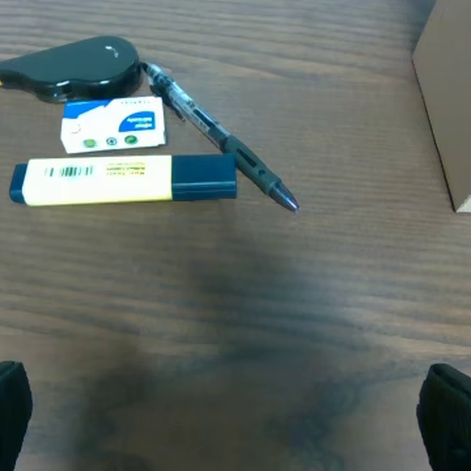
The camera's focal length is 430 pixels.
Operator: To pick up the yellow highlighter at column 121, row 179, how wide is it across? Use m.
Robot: roughly 0.025 metres
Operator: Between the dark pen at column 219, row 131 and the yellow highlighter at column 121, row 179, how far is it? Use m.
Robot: roughly 0.065 metres
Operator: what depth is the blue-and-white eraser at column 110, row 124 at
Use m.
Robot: roughly 0.233 metres
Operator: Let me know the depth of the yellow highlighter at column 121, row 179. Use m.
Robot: roughly 0.215 metres
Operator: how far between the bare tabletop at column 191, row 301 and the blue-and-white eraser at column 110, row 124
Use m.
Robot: roughly 0.108 metres
